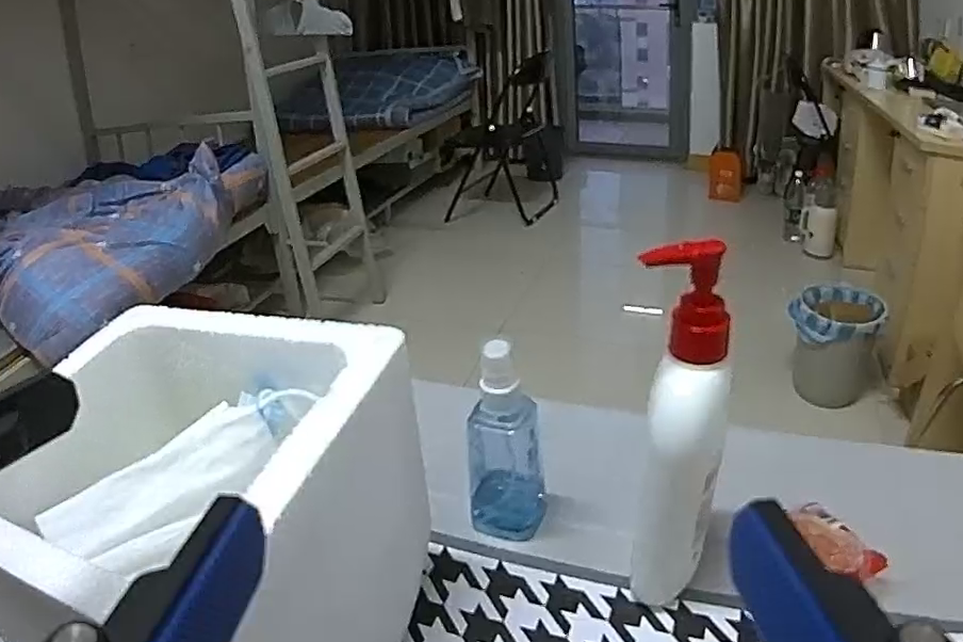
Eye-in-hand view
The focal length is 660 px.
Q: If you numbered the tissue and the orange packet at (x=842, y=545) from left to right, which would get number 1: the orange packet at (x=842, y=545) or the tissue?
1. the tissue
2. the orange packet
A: 1. the tissue
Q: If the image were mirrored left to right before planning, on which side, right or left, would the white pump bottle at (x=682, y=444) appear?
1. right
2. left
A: 2. left
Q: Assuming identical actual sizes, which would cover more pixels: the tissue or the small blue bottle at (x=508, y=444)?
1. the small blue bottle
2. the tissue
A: 2. the tissue
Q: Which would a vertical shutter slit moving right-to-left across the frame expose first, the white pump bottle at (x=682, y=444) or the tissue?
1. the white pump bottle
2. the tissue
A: 1. the white pump bottle
